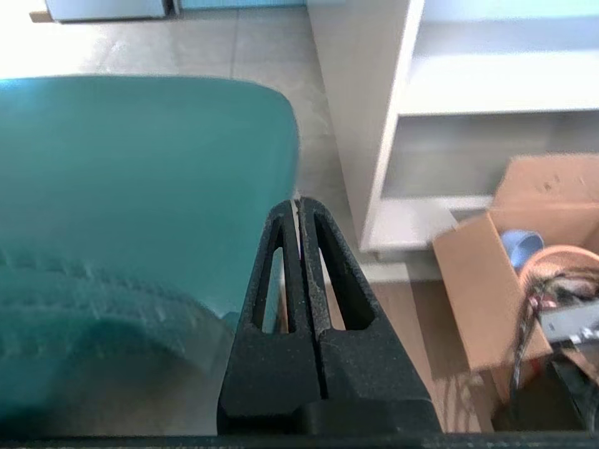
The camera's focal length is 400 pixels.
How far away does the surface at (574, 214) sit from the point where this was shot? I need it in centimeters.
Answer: approx. 81.7 centimeters
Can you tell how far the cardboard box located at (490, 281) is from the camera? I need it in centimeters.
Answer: approx. 73.6 centimeters
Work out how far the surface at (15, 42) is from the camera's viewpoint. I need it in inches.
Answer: approx. 72.0 inches
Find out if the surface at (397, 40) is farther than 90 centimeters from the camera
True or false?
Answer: false
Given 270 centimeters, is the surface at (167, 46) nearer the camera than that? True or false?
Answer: true
